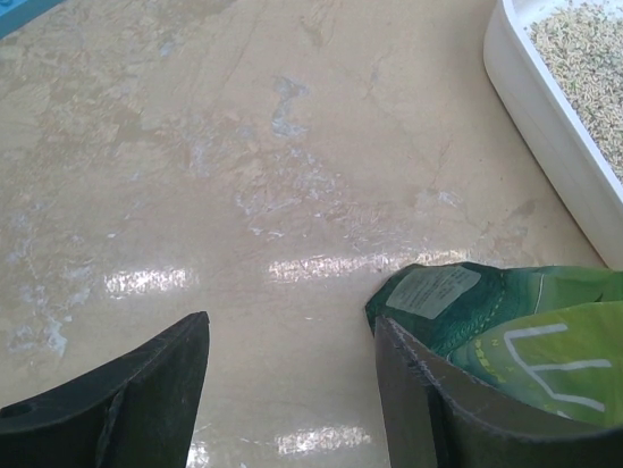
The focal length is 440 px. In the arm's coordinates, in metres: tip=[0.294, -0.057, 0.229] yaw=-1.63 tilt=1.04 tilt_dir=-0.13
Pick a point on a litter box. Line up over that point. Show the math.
Litter box: at (570, 157)
Spot straight below the gripper: (268, 333)
Error right in the picture ~ 0.243 m
Error up in the picture ~ 0.144 m
Picture right, in the arm's axes = (cos(yaw), sin(yaw)) = (cos(-1.63), sin(-1.63)) = (-0.059, -0.998)
Picture up, in the arm's axes = (-sin(yaw), cos(yaw)) = (0.998, -0.059)
Move = error right * picture right + error up * picture up = 0.243 * (-0.059, -0.998) + 0.144 * (0.998, -0.059) = (0.129, -0.251) m
New position = tip + move = (0.294, -0.057) + (0.129, -0.251) = (0.423, -0.308) m
Length of the move = sqrt(0.129**2 + (-0.251)**2) = 0.282 m
Lined up before moving (within 0.02 m)? 0.282 >= 0.02, so no
